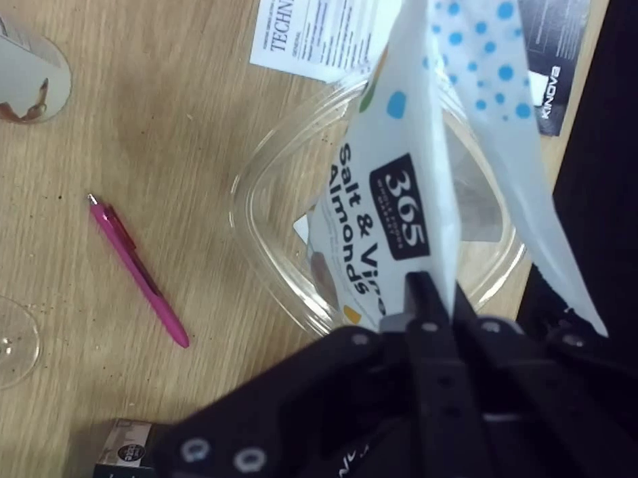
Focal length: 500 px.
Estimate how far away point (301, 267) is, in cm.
41.3
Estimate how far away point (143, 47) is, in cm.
36.7
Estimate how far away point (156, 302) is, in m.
0.389
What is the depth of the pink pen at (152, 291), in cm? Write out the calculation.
Actual size ≈ 13.7 cm
Edges: (91, 194), (187, 345)
Size in pixels = √((187 - 91)² + (345 - 194)²) = 179 px
Distance from the camera = focal length · actual size / size in pixels = 500 · 13.7 / 179 = 38.3 cm
